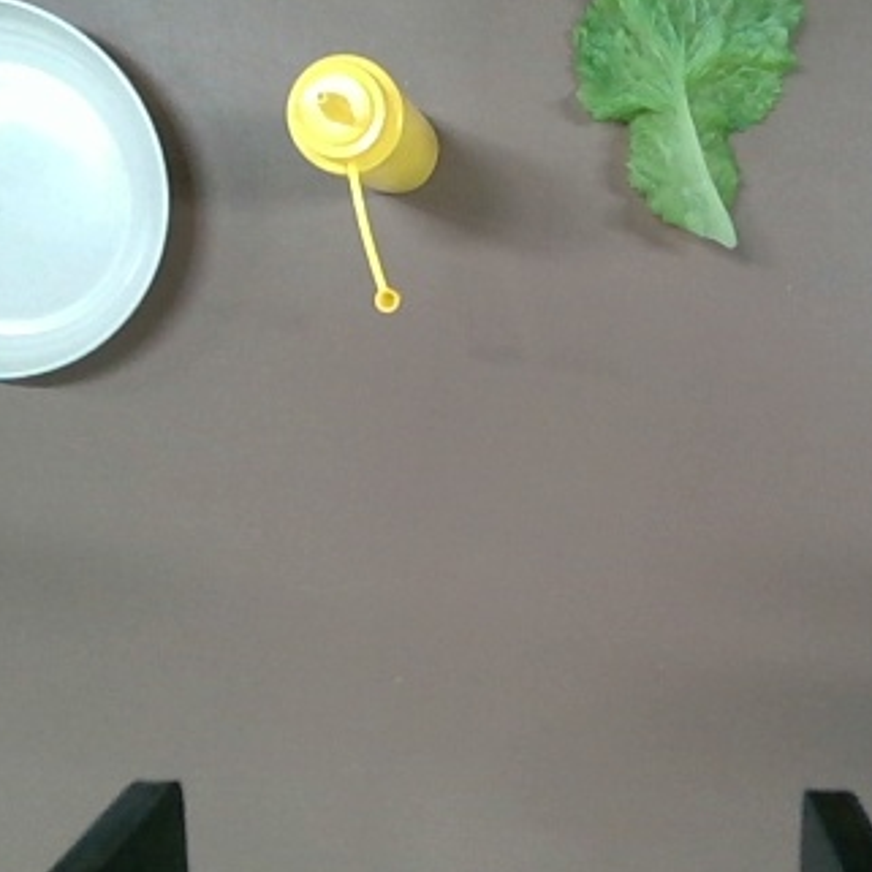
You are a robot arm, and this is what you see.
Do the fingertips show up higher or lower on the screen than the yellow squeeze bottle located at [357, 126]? lower
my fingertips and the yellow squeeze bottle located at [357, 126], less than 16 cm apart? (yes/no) no
